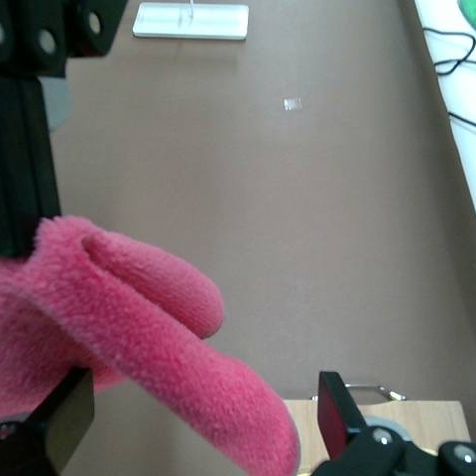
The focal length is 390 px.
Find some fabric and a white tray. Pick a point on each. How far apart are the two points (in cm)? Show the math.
Fabric: at (103, 301), depth ≈ 10.8 cm
White tray: at (160, 20), depth ≈ 81.5 cm
Offset in the image plane ≈ 50.2 cm
Depth offset = 81.5 - 10.8 = 70.7 cm
Total distance = sqrt(offset in the image plane^2 + depth offset^2) = sqrt(50.2^2 + 70.7^2) = 86.7 cm
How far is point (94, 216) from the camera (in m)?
0.589
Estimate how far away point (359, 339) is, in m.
0.497
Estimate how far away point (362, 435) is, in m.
0.106
